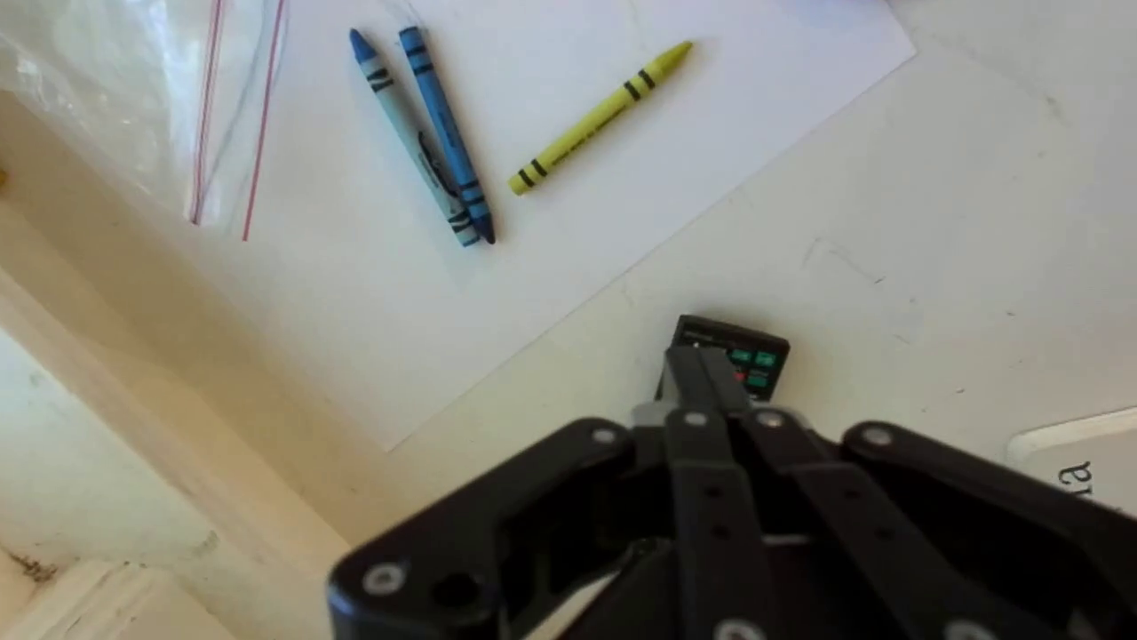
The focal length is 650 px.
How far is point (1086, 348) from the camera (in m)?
0.266
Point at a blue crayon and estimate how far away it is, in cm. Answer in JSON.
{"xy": [412, 41], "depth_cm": 23.9}
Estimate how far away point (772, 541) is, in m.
0.097
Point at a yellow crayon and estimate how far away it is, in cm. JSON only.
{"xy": [657, 69], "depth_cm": 23.6}
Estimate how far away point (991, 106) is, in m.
0.236
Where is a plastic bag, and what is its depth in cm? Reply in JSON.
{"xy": [144, 74], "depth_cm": 25.8}
